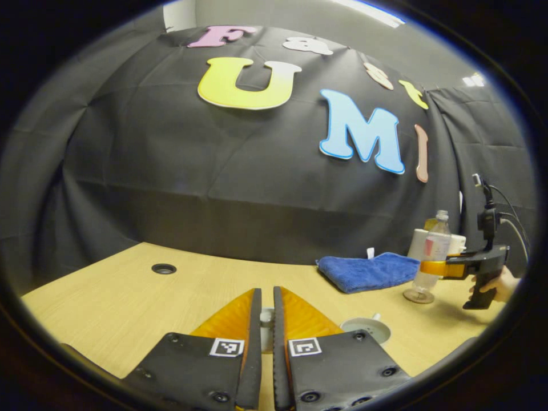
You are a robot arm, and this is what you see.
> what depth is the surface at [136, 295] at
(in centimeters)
19 centimeters
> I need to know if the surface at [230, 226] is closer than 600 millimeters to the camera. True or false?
True
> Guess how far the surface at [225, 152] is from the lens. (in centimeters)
48 centimeters
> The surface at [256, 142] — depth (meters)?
0.50 meters
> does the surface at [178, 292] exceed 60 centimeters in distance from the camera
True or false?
False
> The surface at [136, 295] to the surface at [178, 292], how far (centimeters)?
8 centimeters
